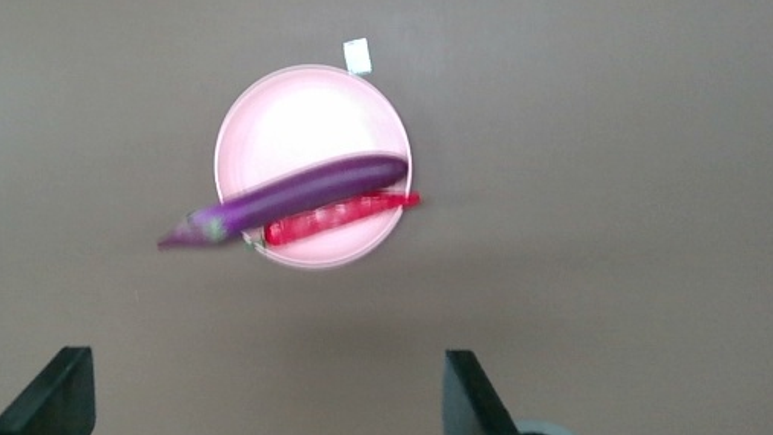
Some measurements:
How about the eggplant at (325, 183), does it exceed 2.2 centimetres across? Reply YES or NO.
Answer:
YES.
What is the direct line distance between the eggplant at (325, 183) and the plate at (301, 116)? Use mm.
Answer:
About 81 millimetres.
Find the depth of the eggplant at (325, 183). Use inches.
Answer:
About 22.3 inches.
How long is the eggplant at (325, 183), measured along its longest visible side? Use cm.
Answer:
About 25.3 centimetres.
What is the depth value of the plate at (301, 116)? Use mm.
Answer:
About 607 millimetres.
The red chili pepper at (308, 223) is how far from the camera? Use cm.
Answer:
About 58.9 centimetres.
